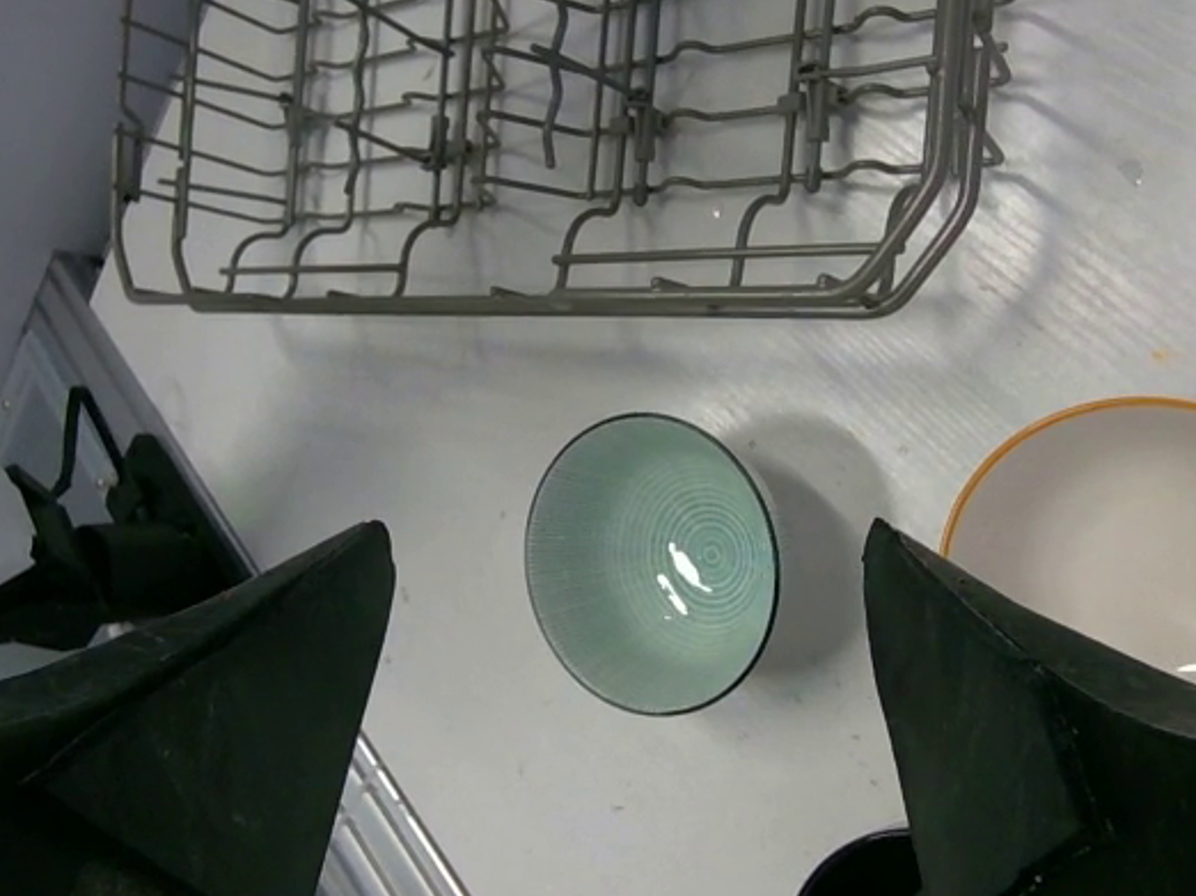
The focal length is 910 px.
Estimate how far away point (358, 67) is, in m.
0.51
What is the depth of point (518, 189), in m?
0.45
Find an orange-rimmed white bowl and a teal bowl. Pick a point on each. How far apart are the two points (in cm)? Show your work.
Orange-rimmed white bowl: pixel (1165, 525), depth ≈ 29.3 cm
Teal bowl: pixel (649, 532), depth ≈ 38.4 cm
Gap across the image ≈ 16.9 cm
Depth gap = 38.4 − 29.3 = 9.1 cm
Straight-line distance = √(gap across the image² + depth gap²) = √(16.9² + 9.1²) = 19.2 cm
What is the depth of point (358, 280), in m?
0.51
